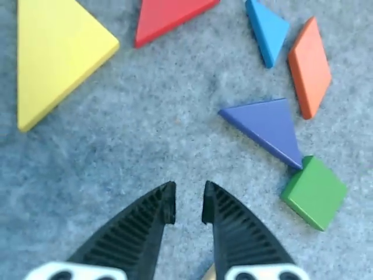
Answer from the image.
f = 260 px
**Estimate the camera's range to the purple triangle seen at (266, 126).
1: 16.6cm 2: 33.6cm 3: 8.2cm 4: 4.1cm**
1

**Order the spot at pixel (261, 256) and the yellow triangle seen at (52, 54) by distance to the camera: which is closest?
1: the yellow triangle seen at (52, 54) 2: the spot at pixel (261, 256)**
2

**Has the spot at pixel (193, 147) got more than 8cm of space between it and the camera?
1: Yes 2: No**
1

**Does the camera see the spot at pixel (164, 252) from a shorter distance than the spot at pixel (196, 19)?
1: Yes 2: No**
1

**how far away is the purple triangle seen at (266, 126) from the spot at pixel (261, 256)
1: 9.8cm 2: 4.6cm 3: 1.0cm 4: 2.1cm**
1

